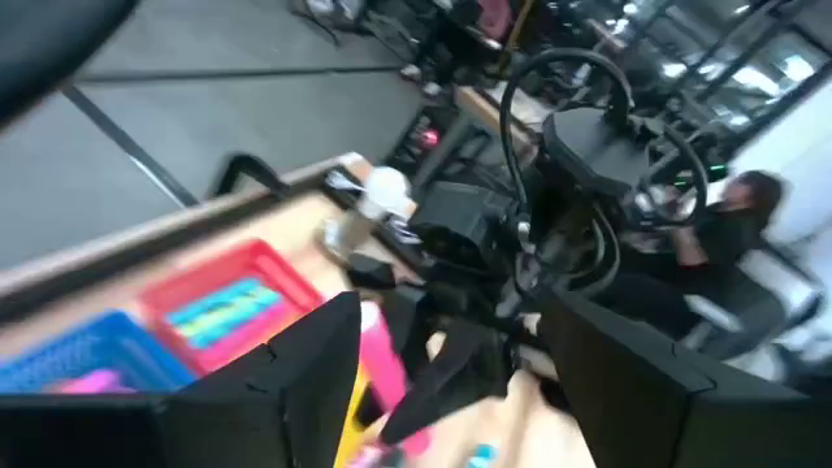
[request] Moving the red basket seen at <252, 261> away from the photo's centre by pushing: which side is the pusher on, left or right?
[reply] right
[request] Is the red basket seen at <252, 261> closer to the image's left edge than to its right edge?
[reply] yes
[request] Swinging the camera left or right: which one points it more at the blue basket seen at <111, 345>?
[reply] left
